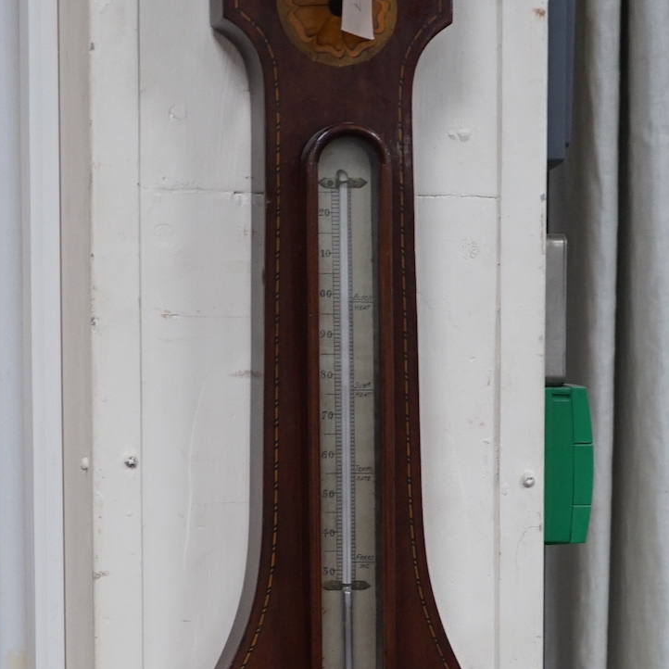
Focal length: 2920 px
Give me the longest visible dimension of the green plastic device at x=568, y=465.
At its longest, the green plastic device at x=568, y=465 measures roughly 0.09 m.
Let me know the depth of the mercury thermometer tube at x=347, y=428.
The z-distance from the camera to the mercury thermometer tube at x=347, y=428 is 1.42 m.
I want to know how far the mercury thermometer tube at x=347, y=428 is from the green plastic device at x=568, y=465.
The direct distance between the mercury thermometer tube at x=347, y=428 and the green plastic device at x=568, y=465 works out to 0.17 m.
